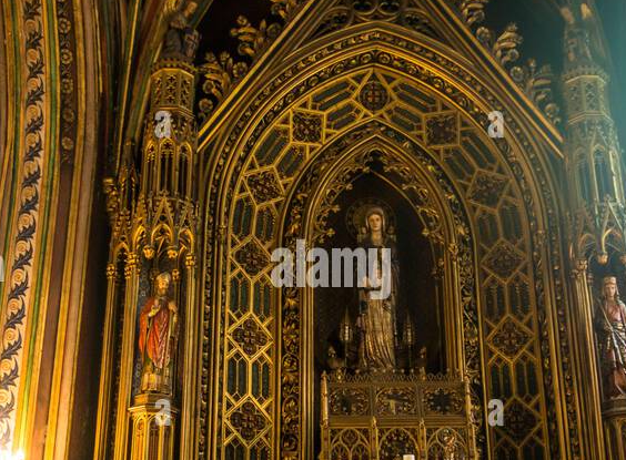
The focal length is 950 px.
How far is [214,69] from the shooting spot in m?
11.8

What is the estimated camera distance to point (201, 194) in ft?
36.9

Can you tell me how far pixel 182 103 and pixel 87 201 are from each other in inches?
61.4

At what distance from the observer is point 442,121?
12.0 metres

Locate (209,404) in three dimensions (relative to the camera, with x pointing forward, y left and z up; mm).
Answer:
(10138, 1119, -1884)

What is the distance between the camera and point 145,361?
31.9ft

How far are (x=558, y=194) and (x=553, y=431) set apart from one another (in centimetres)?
277

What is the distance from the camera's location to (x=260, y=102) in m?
11.8

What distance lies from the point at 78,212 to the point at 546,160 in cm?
542

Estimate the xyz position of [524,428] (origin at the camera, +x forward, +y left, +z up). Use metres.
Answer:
(10.19, -2.31, -2.17)

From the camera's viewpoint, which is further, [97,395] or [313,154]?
[313,154]

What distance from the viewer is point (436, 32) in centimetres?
1220

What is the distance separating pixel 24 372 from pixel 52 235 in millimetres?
1590

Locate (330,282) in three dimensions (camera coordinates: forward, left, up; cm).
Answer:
(1133, -21, -63)

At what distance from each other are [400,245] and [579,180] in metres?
2.34

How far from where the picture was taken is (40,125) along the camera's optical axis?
1073 centimetres

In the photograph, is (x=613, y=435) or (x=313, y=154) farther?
(x=313, y=154)

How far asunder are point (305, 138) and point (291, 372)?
10.1 ft

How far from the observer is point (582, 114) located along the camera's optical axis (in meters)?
10.8

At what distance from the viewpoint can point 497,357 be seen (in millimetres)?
10576
